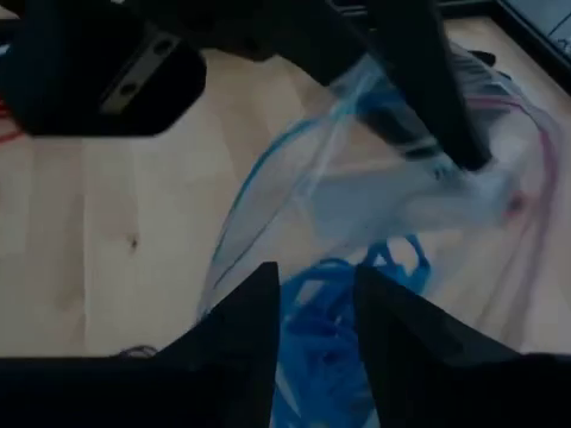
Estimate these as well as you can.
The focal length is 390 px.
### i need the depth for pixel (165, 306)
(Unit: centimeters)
27.3

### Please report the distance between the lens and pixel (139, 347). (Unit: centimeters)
25.4

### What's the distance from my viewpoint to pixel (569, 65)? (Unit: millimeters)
444

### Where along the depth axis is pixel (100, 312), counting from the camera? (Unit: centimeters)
26.7

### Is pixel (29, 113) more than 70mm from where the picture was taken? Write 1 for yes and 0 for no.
1

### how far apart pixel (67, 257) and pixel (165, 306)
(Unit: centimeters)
8.9

